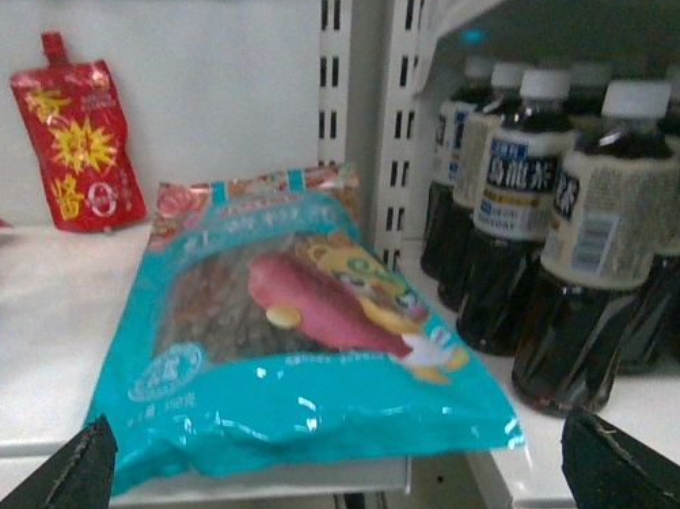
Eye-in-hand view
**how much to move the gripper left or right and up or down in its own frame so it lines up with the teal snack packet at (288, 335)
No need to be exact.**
To center the teal snack packet at (288, 335) on the tool axis, the gripper moves 6 millimetres left and 86 millimetres down.

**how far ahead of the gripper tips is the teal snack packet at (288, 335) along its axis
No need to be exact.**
Estimated 171 millimetres.

